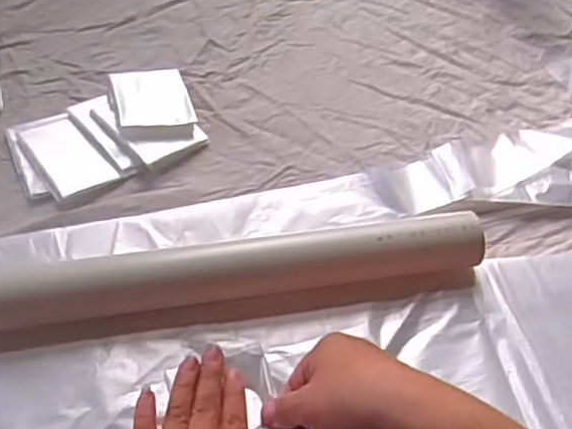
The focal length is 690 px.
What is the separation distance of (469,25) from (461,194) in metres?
0.238

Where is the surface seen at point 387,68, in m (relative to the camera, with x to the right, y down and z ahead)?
(0.095, -0.136, 0.647)

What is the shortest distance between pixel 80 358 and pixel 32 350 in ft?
0.107

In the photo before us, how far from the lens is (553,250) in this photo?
1.712 feet

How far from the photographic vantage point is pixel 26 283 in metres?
0.444

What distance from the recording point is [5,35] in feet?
2.116

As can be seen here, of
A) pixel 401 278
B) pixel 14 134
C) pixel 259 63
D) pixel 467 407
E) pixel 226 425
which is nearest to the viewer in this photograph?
pixel 467 407

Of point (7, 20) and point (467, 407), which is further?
point (7, 20)

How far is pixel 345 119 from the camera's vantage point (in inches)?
23.60

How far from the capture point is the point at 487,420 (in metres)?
0.330

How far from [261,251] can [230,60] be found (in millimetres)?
237

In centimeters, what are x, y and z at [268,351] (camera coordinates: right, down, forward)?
(-1.1, 8.9, 45.2)

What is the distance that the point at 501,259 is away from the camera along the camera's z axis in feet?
1.665

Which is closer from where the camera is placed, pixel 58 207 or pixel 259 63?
pixel 58 207

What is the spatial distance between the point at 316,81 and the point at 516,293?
262 mm

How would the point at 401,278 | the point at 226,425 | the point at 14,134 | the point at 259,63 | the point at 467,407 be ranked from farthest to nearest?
the point at 259,63 > the point at 14,134 > the point at 401,278 > the point at 226,425 > the point at 467,407

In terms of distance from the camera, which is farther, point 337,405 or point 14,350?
point 14,350

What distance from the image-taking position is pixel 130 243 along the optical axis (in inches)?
19.48

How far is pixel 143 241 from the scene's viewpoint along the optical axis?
0.497 meters

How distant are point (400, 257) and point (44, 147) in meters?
0.292

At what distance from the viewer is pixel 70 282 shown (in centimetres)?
45.4

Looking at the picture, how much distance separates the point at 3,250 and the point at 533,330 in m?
0.370

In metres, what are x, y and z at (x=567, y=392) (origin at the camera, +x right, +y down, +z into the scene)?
(0.178, 0.113, 0.447)
